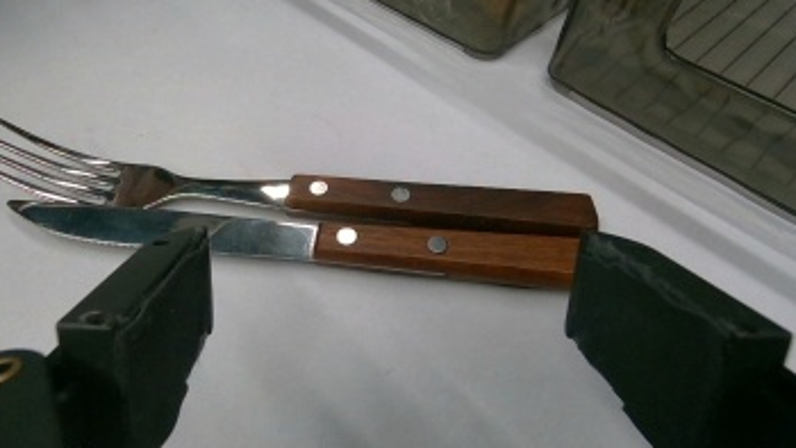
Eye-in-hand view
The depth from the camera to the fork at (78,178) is 0.18 m.
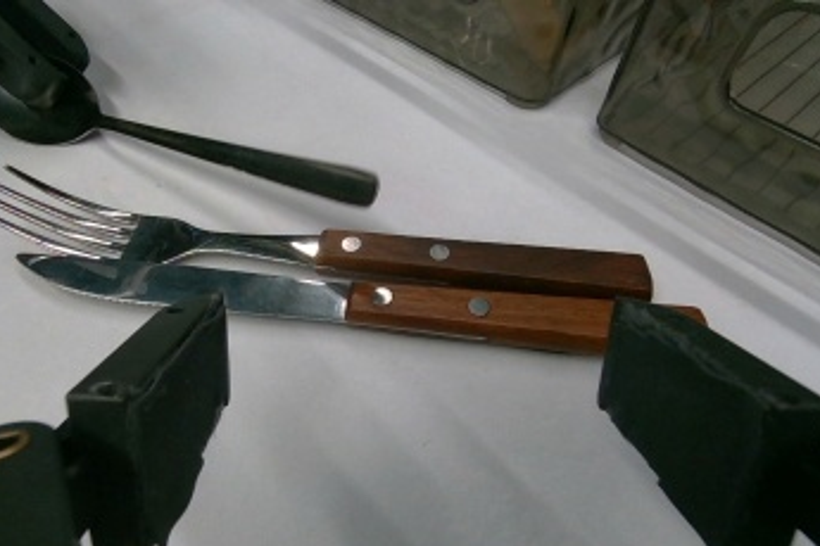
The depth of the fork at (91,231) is 0.17 m.
